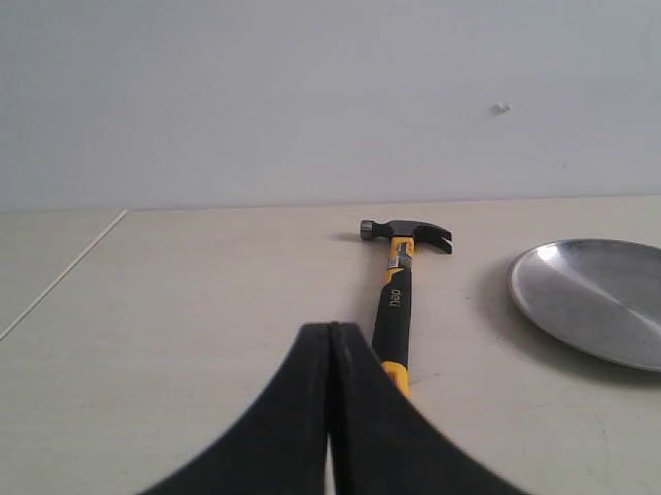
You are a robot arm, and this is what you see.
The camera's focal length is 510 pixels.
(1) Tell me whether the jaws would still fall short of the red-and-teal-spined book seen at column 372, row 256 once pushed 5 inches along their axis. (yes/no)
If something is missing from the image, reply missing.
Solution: missing
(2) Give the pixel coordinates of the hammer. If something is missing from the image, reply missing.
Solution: column 397, row 292
